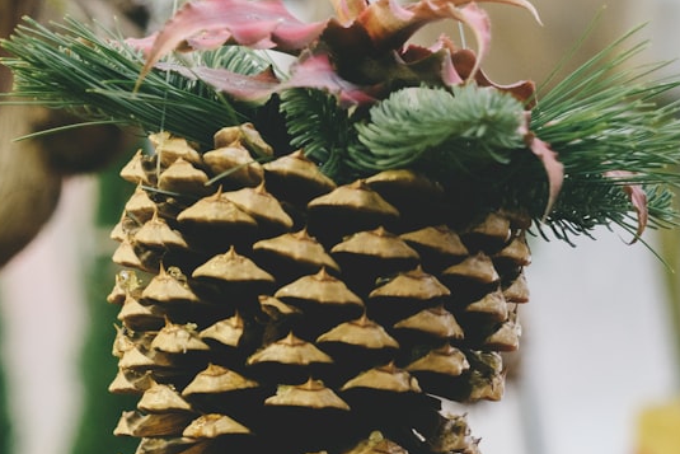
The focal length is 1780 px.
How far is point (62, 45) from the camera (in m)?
0.680
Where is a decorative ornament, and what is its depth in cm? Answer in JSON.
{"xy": [334, 282], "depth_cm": 64.0}
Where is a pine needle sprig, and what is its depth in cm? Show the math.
Location: (118, 80)
Opposite edges: (1, 60), (253, 108)
Size in the image = √((253 − 1)² + (108 − 60)²) = 257 px
True size ≈ 9.7 cm
Distance = focal length × true size / size in the image = 1780 × 9.7 / 257 = 67.2 cm
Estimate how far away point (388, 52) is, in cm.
66.2
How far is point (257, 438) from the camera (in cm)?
66.2
